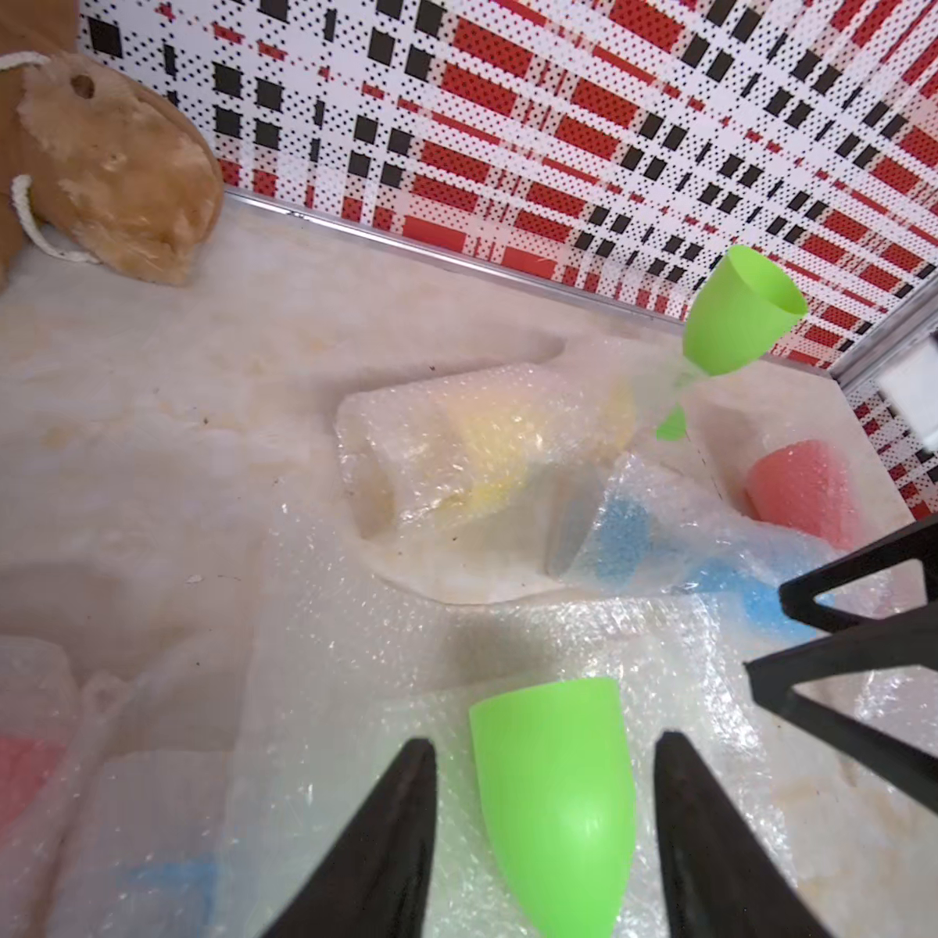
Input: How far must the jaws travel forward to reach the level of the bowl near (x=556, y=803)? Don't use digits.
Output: nine centimetres
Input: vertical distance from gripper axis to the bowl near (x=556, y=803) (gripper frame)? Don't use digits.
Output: down: fifteen centimetres
